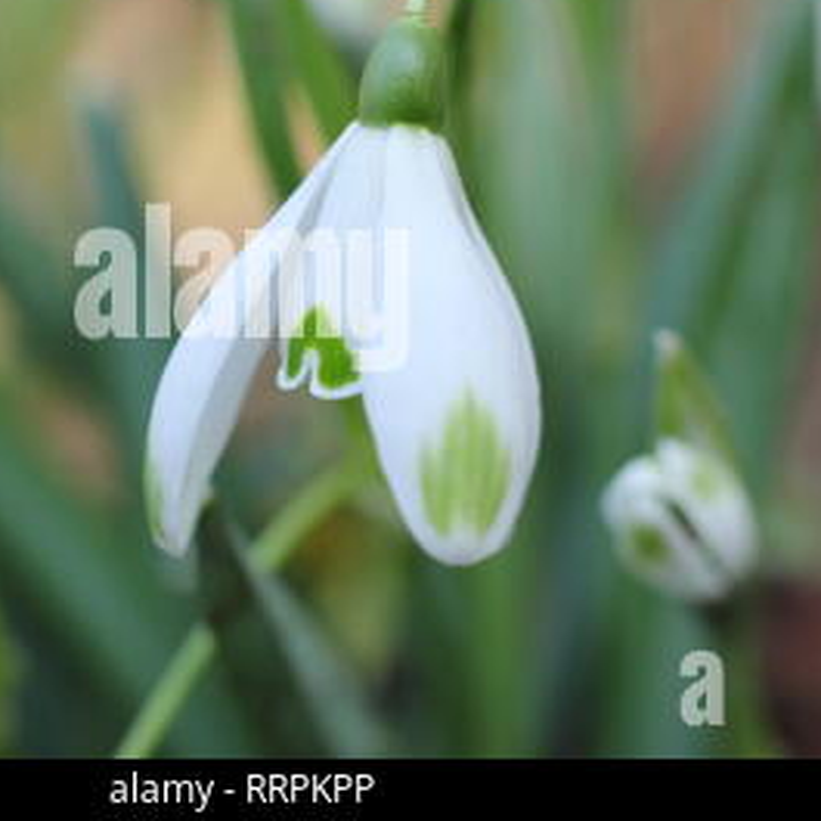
The outer petal segment near 450,367 measures 0.3 in across.
The range from the camera to the blade-shaped leaf near 280,655 is 7.8 in.
